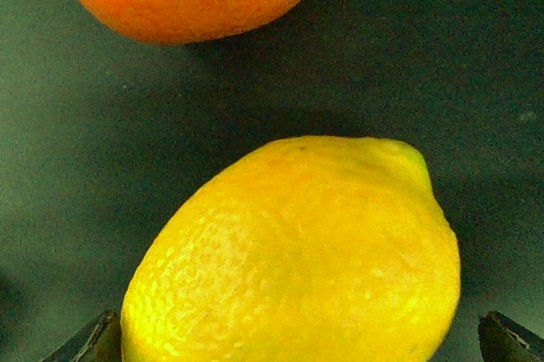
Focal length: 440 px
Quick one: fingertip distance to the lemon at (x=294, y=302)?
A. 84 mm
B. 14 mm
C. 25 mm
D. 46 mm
C.

